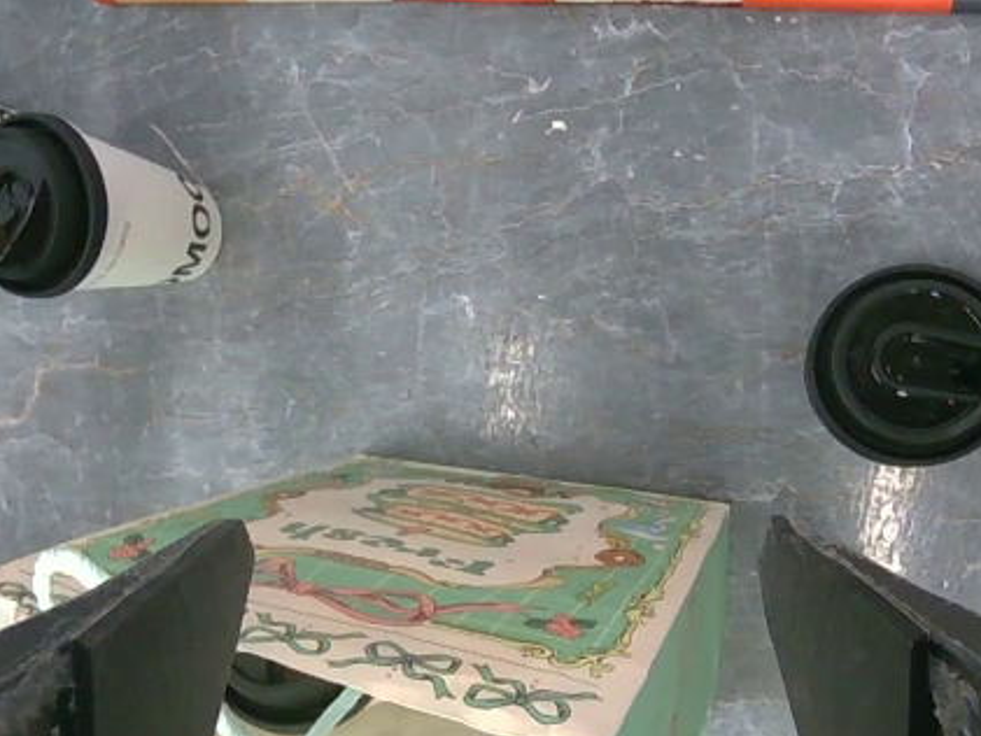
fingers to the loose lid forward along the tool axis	18.6 centimetres
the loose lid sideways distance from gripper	17.4 centimetres to the right
